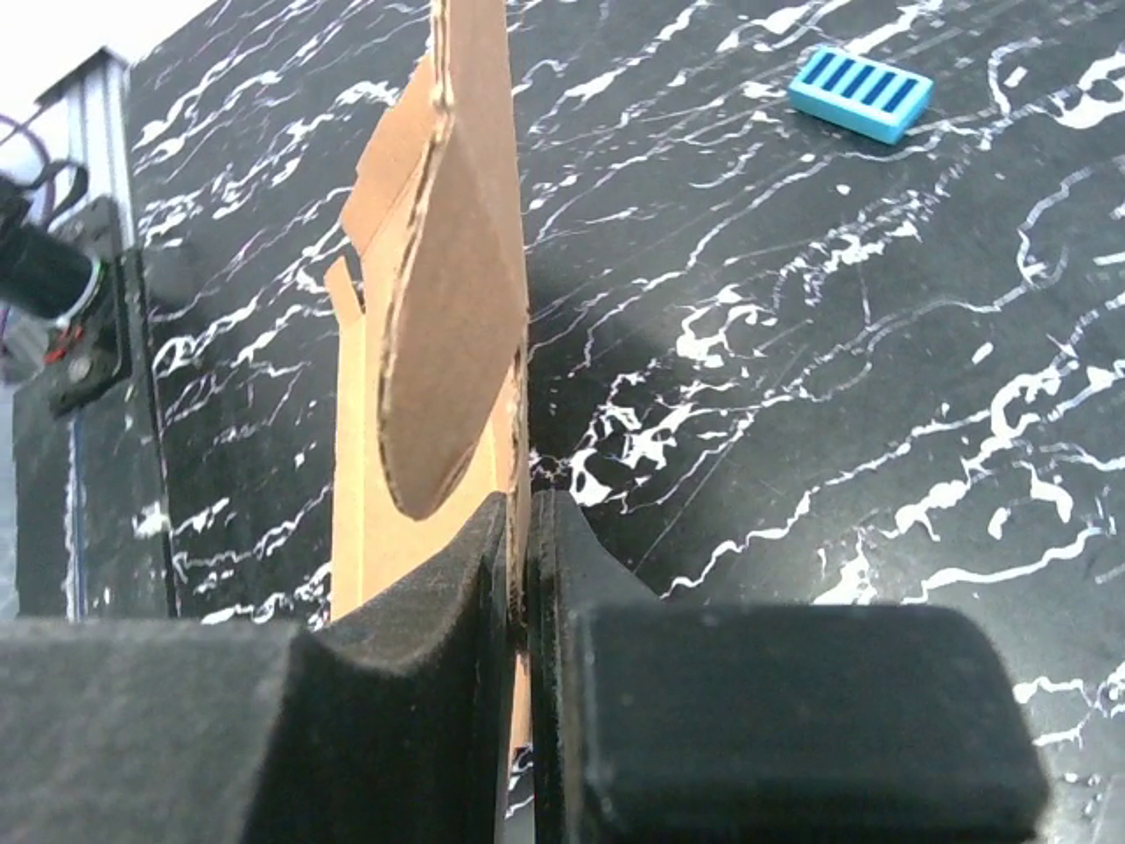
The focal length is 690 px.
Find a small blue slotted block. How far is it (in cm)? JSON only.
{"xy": [872, 97], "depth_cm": 32.3}
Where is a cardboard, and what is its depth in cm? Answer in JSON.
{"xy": [431, 417], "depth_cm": 11.3}
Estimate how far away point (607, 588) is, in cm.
9.0
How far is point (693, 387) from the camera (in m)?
0.316
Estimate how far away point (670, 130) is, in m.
0.375
